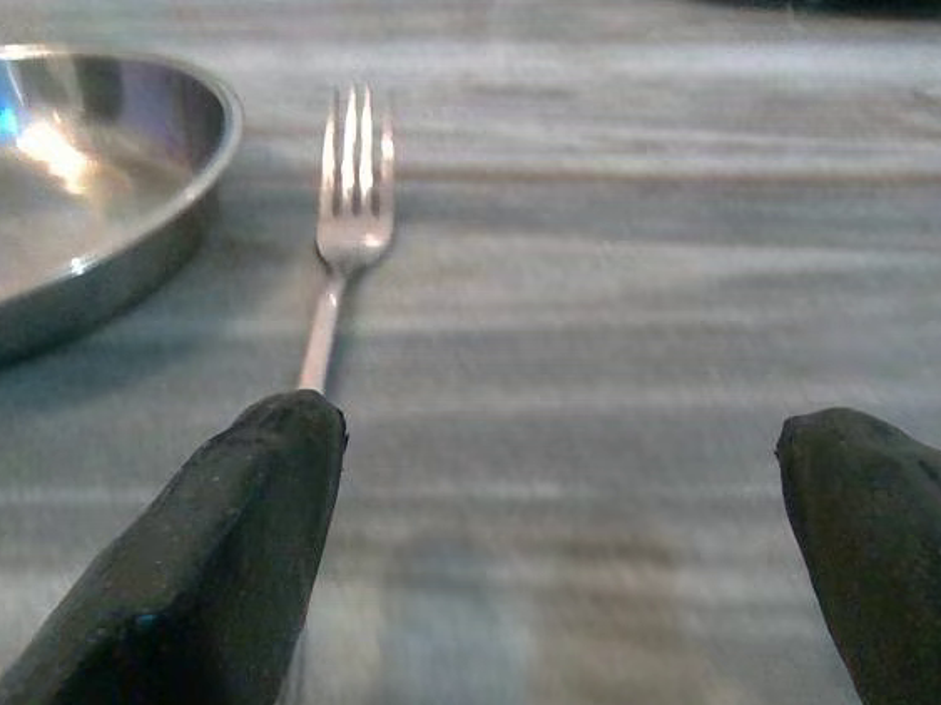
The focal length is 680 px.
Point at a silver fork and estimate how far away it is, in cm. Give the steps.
Position in the image: (355, 229)
Opposite edges: (315, 236), (389, 243)
Apparent size = sqrt((389 - 315)**2 + (243 - 236)**2) = 74 px
Physical size ~ 2.0 cm
Depth = focal length * physical size / apparent size = 680 * 2.0 / 74 = 18.4 cm
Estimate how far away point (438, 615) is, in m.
0.113
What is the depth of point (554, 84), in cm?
26.0
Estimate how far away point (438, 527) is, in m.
0.125
